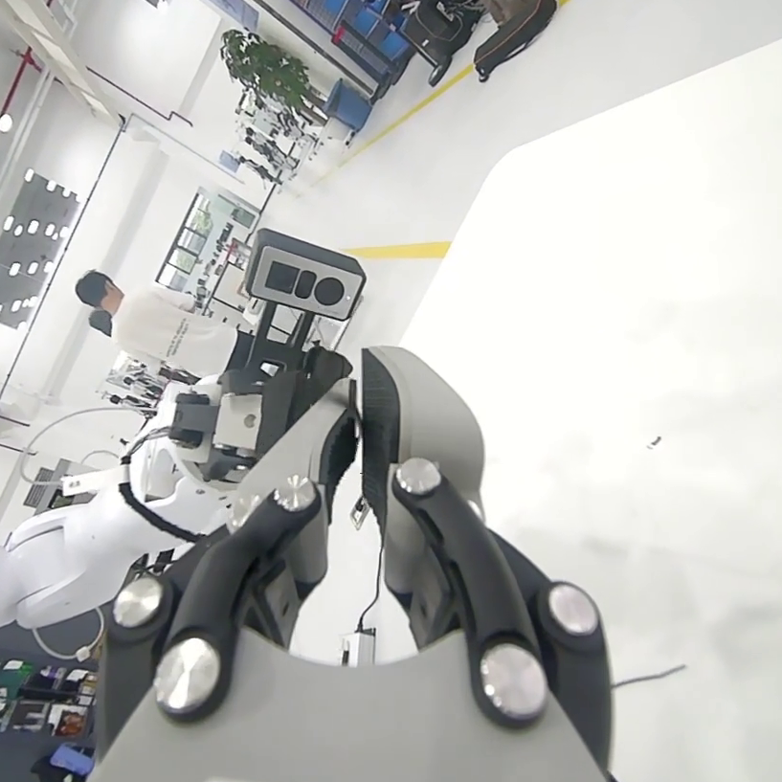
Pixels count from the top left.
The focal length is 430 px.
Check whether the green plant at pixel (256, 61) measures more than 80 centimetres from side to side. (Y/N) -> N.
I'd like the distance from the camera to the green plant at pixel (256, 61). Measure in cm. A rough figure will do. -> ~487 centimetres.
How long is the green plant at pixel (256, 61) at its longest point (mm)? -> ~1177 millimetres.
